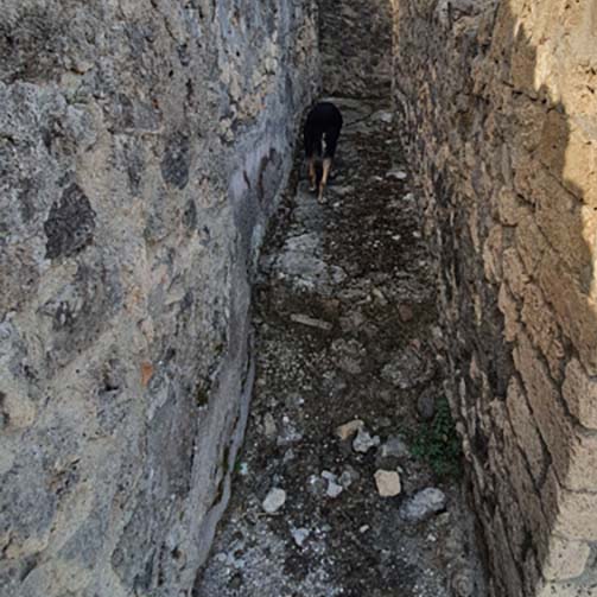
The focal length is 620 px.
How far into the scene is the green weed at column 438, row 443, counting from the camera?
Options: 1.94 metres | 1.02 metres | 7.02 metres | 3.69 metres
1.94 metres

which one is more distant the surface at column 330, row 449 or the surface at column 590, row 570
Options: the surface at column 330, row 449 | the surface at column 590, row 570
the surface at column 330, row 449

Range to the surface at column 290, row 363?
Options: 0.88 metres | 1.39 metres | 3.47 metres | 2.19 metres
2.19 metres

Can you measure the surface at column 330, row 449 to the green weed at column 438, row 443?
Options: 0.67 metres | 0.17 metres | 0.34 metres
0.34 metres

Depth estimate for the surface at column 292, row 412, please.
Options: 1.37 metres | 2.05 metres
2.05 metres

How far apart are the surface at column 292, row 412 and the surface at column 590, row 570 in real space, point to point?
Options: 0.44 metres | 1.05 metres | 0.68 metres
1.05 metres

